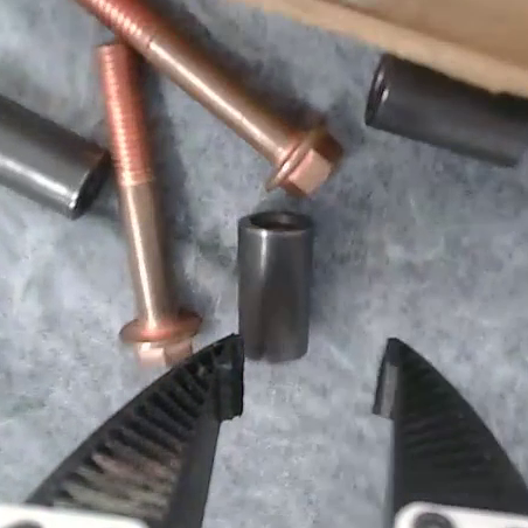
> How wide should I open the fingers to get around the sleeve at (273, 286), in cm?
Approx. 1.7 centimetres
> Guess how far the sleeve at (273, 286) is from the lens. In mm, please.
Approx. 123 millimetres
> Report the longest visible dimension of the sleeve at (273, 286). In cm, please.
Approx. 3.7 centimetres
